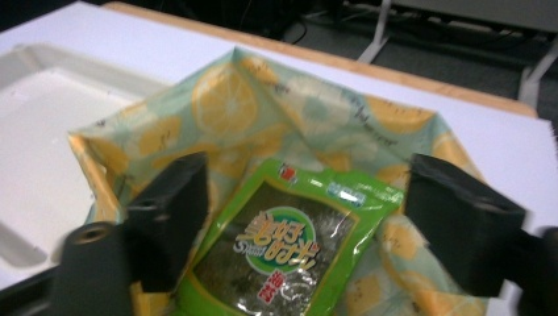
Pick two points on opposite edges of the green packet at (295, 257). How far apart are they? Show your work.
Physical size ≈ 10.2 cm
Edge pixels: (223, 211), (343, 288)
Size in the image = √((343 - 223)² + (288 - 211)²) = 143 px
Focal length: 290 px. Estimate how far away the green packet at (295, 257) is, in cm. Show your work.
Distance = focal length · physical size / size in the image = 290 · 10.2 / 143 = 20.7 cm
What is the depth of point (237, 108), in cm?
18.7
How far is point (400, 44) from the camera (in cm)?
162.0
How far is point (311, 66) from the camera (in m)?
0.398
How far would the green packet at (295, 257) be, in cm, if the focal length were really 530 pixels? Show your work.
Distance = focal length · physical size / size in the image = 530 · 10.2 / 143 = 37.8 cm
